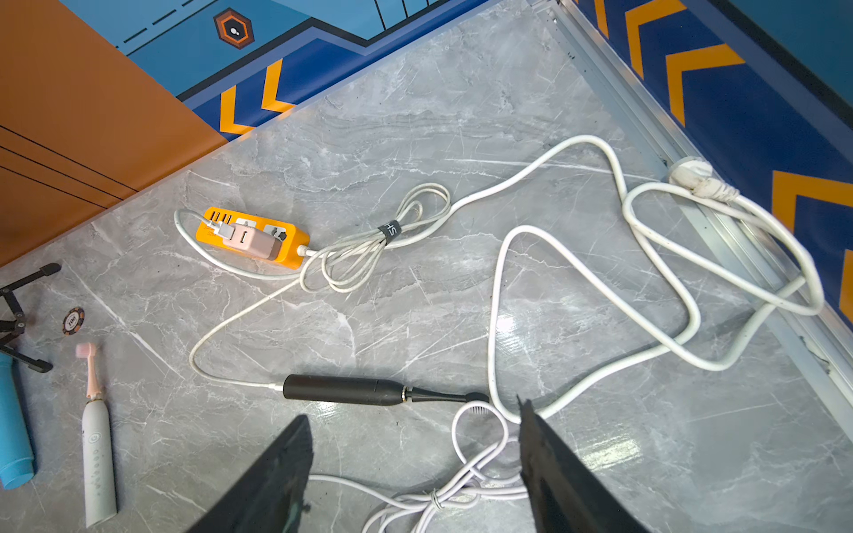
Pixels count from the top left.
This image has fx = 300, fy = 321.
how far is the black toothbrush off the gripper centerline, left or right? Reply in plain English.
From here, 59 mm to the left.

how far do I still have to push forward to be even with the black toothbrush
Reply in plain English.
About 157 mm.

